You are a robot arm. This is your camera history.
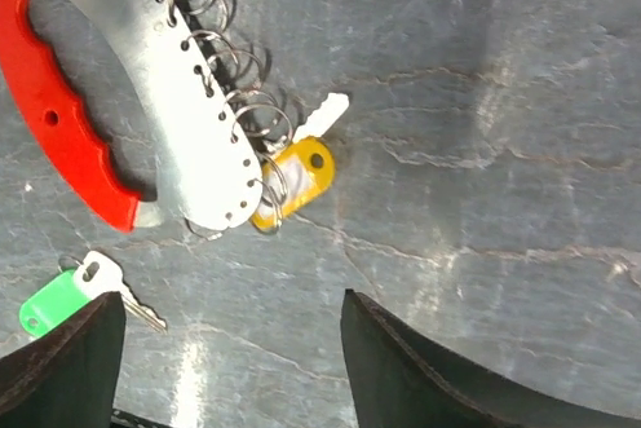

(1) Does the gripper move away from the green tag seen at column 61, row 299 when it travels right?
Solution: Yes.
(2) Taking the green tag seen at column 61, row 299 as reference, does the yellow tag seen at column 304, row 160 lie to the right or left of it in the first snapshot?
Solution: Right.
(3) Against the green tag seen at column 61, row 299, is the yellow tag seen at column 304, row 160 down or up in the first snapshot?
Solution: Up.
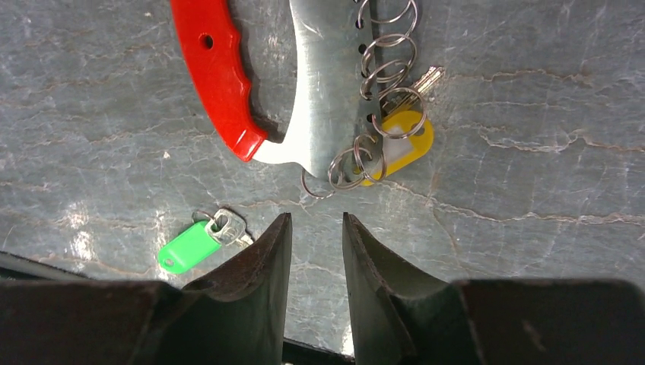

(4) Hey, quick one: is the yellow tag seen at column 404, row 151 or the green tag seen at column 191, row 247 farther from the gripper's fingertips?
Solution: The green tag.
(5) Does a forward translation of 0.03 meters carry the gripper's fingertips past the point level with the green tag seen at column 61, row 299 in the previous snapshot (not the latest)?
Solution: No.
